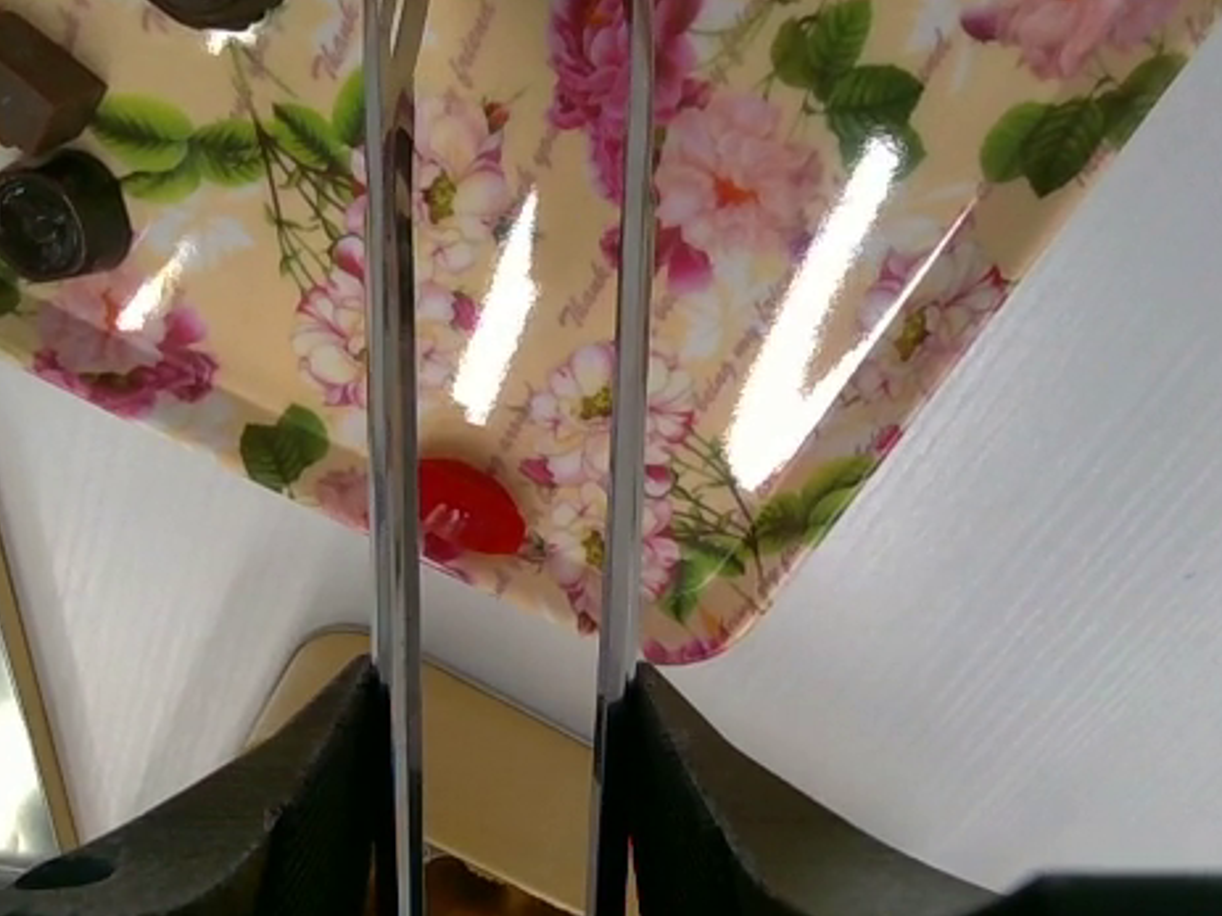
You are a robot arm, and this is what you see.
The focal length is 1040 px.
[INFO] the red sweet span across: 2.3 centimeters
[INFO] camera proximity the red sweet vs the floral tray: The floral tray
